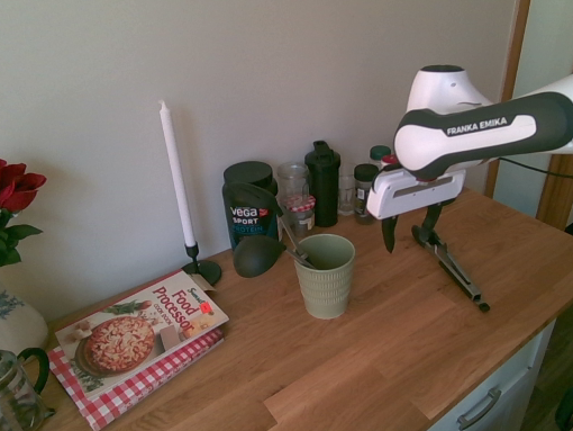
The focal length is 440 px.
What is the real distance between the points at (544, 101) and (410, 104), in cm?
26.8
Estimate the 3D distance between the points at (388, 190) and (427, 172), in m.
0.149
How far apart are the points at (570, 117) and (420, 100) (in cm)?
26.8
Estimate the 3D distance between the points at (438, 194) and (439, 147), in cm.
25.6
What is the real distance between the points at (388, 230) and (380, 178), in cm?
12.3
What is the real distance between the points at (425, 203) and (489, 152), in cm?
29.4
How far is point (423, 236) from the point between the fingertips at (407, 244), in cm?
4.0
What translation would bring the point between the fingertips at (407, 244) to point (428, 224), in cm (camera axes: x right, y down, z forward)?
4.0, -4.1, -1.0
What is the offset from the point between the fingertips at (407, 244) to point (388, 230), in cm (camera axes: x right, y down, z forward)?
-4.6, -3.2, -5.6
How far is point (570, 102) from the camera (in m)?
0.454
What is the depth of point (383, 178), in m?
0.748
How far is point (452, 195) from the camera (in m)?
0.839
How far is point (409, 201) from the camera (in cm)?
79.0
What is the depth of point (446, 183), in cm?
81.5
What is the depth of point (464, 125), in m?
0.540
